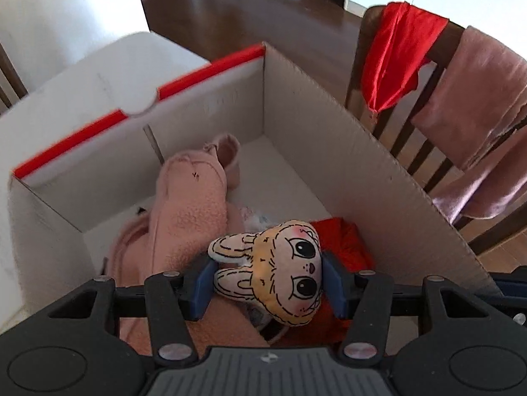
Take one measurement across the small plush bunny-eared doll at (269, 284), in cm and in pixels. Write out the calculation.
True span ≈ 3.8 cm
Edges: (261, 231), (275, 321)
Apparent span = √((275 − 261)² + (321 − 231)²) = 91 px
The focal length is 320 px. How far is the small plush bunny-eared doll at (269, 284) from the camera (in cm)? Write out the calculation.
Distance from the camera = focal length × true span ÷ apparent span = 320 × 3.8 ÷ 91 = 13.4 cm
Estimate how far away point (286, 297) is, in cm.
11.7
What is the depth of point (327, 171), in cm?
22.6
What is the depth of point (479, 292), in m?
0.133
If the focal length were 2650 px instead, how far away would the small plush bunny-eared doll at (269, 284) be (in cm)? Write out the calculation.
Distance from the camera = focal length × true span ÷ apparent span = 2650 × 3.8 ÷ 91 = 110.7 cm
